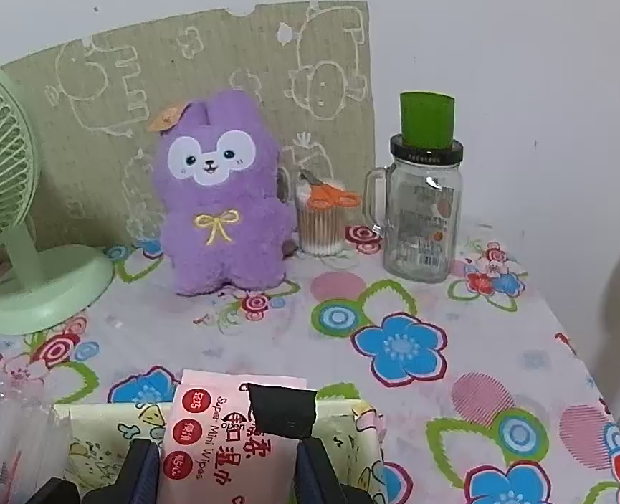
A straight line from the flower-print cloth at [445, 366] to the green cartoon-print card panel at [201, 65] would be forty centimetres long.
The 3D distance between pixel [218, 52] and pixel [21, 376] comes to forty centimetres.
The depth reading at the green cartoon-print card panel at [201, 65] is forty-seven centimetres.
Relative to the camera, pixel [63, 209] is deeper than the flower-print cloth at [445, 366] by nineteen centimetres.
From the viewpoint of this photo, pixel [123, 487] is eight centimetres away.
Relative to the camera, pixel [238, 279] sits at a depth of forty-four centimetres.
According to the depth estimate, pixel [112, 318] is forty-two centimetres from the camera.
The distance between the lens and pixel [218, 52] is forty-six centimetres.
